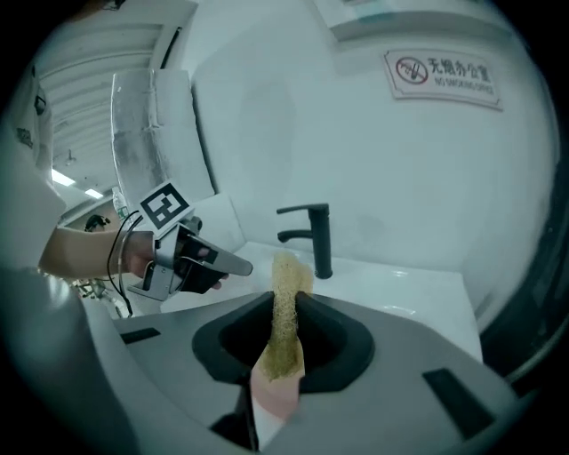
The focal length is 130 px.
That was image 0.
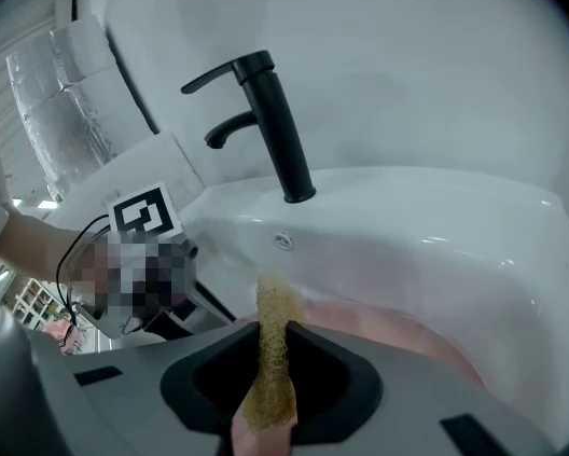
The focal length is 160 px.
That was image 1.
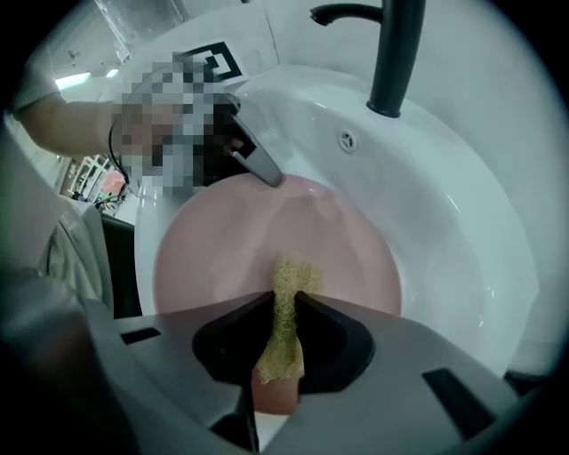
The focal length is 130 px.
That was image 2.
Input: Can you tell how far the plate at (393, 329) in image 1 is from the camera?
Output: Around 14.7 centimetres.
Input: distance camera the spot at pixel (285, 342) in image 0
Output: Around 9.1 centimetres.
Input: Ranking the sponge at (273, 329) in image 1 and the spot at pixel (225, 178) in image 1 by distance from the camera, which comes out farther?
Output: The spot at pixel (225, 178) in image 1.
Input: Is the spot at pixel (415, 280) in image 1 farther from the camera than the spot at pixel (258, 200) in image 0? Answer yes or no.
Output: No.
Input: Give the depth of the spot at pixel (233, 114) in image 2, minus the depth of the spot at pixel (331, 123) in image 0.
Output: -13.4 centimetres.
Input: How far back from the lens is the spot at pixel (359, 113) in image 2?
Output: Around 11.9 centimetres.
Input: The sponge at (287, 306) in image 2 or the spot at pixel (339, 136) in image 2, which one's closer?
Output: The sponge at (287, 306) in image 2.
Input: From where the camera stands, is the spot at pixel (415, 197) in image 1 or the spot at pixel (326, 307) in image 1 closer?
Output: The spot at pixel (415, 197) in image 1.
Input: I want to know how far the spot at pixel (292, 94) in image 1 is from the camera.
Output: Around 20.5 centimetres.
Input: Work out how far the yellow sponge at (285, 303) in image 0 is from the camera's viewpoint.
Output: Around 9.6 centimetres.
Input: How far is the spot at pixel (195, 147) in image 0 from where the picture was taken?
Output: Around 46.9 centimetres.
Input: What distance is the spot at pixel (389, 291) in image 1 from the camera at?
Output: Around 14.7 centimetres.
